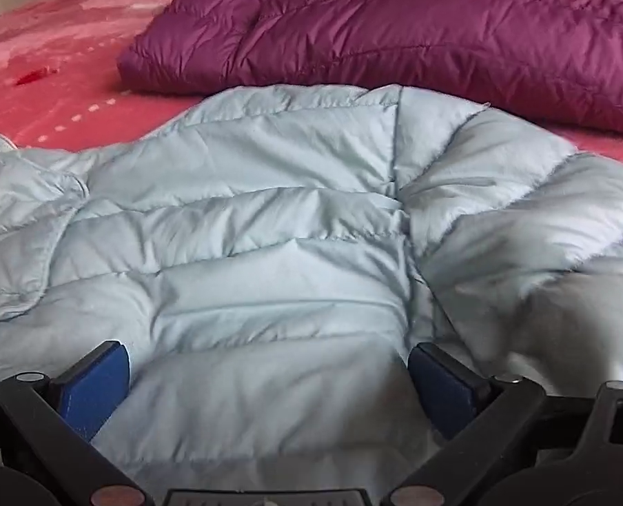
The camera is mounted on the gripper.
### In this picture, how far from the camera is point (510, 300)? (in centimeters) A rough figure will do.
Roughly 14cm.

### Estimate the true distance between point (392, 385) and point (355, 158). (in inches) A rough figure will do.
Roughly 4in.

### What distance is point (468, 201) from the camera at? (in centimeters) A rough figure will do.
Roughly 18cm.

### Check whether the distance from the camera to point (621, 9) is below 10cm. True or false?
False.

